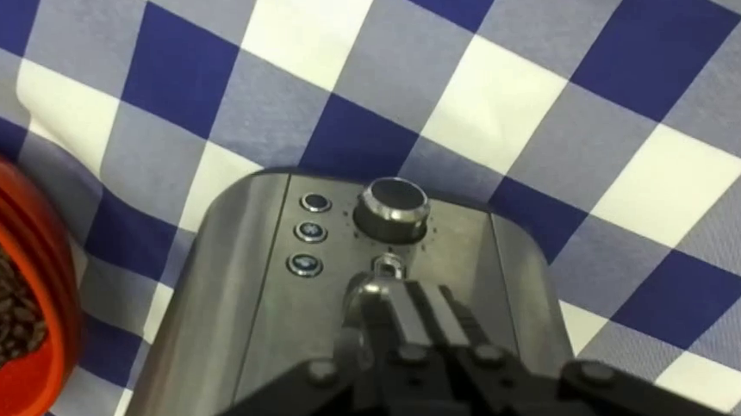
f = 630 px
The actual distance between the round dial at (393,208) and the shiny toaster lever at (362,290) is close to 39 millimeters.
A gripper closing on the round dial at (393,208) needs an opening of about 24 millimeters.
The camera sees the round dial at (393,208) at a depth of 211 millimeters.
